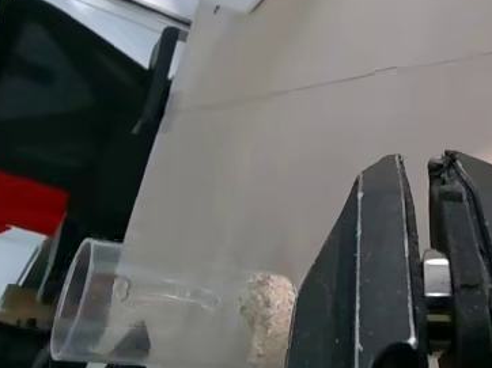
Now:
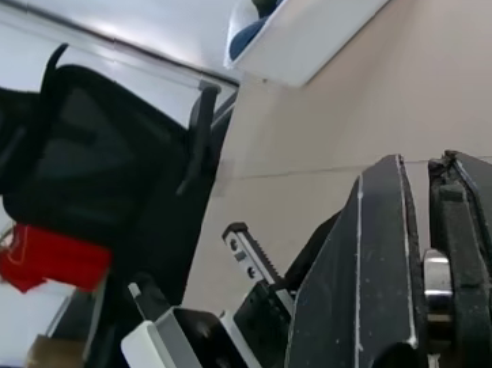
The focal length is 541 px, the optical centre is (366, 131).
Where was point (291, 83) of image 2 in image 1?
[239, 7]
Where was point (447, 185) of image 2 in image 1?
on the gripper
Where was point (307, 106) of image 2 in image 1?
[251, 30]
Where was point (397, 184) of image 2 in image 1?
on the gripper
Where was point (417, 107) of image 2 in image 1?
[350, 18]
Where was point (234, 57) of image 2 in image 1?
out of view
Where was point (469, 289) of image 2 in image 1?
on the gripper
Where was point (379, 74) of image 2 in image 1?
out of view
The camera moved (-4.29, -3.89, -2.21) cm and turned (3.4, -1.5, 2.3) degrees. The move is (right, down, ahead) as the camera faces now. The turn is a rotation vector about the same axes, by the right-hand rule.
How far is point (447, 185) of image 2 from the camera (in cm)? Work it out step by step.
Match in image 1: it moves with the camera, so can't triangulate
Estimated depth ~ 7.9 cm
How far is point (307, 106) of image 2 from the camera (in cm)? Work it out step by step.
Match in image 1: (251, 30)
Lens distortion: small
Corrected for the turn = (251, 30) rotated by (-3.4, 1.5, -2.3) degrees = (263, 68)
Disparity in x = 263 - 307 = -44 px
Pixels from centre = 263 - 366 = -103 px
Depth = (focal length * move right - pixels from centre * move ahead) / disparity = (541 * (-4.29) - (-103) * (-2.21)) / (-44) = (-2320.89 - 227.63) / (-44) = -2548.52 / (-44) = 57.9 cm
